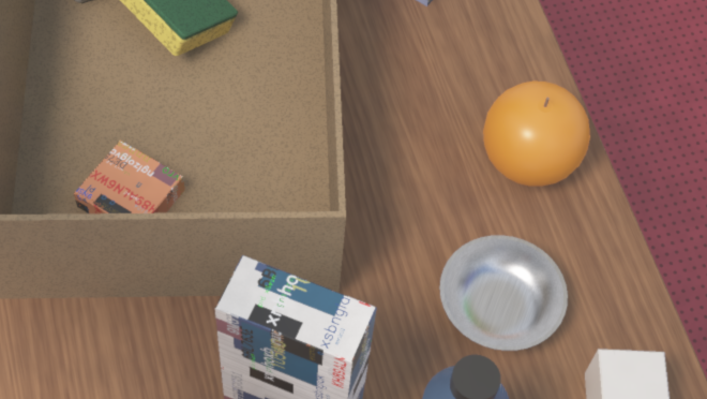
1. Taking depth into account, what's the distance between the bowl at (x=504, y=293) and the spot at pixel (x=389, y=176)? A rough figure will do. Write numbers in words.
Five inches.
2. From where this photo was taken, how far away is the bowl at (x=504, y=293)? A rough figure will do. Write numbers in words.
Thirty-eight inches.
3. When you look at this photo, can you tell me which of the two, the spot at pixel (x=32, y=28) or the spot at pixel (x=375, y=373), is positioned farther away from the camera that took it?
The spot at pixel (x=32, y=28).
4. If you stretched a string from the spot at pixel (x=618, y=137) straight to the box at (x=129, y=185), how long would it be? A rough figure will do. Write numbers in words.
Forty-nine inches.
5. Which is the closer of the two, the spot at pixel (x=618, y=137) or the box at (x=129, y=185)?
The box at (x=129, y=185).
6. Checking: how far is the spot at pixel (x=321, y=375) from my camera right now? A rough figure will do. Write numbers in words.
Thirty inches.
